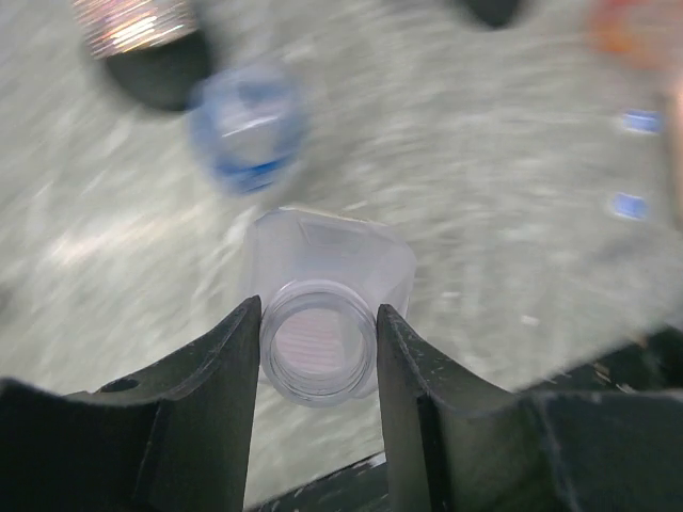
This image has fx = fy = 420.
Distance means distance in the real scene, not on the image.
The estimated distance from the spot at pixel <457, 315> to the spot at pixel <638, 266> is 261mm.
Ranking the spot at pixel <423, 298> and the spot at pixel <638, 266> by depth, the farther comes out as the spot at pixel <638, 266>.
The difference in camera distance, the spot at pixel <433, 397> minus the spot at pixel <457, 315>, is -393mm.
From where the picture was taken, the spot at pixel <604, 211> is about 507mm away.
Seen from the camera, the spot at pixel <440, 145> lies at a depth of 452mm.
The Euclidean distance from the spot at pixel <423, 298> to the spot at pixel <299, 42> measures 291mm.
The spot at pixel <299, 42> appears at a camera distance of 413mm.
